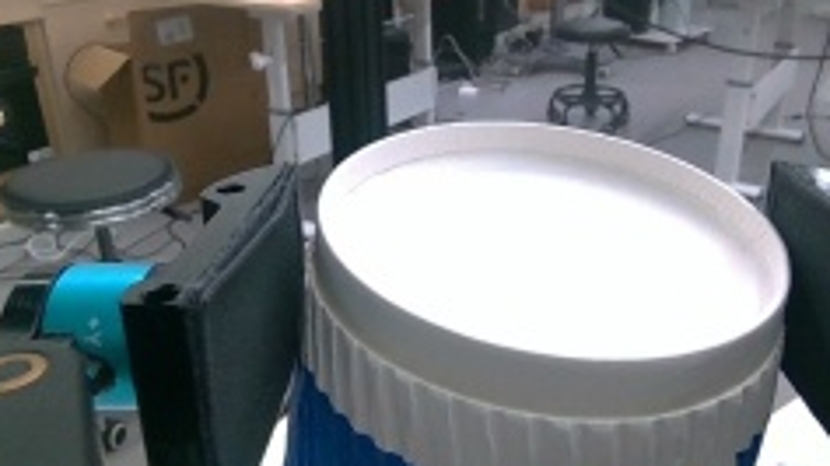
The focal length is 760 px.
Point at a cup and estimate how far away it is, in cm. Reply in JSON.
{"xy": [534, 394], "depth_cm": 7.5}
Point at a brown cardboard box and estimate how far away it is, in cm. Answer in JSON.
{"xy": [173, 89], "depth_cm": 247.1}
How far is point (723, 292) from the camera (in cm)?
8.9
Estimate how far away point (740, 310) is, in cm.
8.6
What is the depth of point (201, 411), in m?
0.074
